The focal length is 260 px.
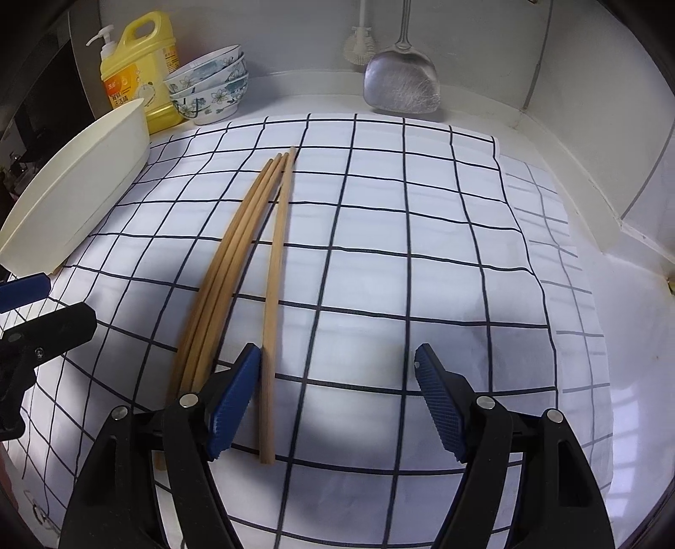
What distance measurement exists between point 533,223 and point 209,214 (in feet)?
0.863

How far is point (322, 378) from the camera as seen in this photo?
11.6 cm

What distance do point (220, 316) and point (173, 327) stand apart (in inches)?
1.29

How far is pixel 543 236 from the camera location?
0.166 m

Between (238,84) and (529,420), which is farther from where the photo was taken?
(238,84)

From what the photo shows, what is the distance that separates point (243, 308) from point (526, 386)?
0.161 m

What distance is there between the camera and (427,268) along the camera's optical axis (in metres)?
0.145

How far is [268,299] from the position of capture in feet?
0.440

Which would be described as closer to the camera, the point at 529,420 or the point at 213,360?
the point at 529,420

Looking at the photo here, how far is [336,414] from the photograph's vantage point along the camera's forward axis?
4.21 inches

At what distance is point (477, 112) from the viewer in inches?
11.65

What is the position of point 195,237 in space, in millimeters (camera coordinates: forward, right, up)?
(160, -100, 36)

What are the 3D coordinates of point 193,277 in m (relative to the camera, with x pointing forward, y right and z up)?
(0.143, -0.090, 0.007)

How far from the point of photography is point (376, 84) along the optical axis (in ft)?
0.756

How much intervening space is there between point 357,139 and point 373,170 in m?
0.045

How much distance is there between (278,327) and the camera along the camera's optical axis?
128mm

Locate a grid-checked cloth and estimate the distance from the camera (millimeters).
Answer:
[379, 275], 144 millimeters

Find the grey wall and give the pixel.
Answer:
(295, 33)
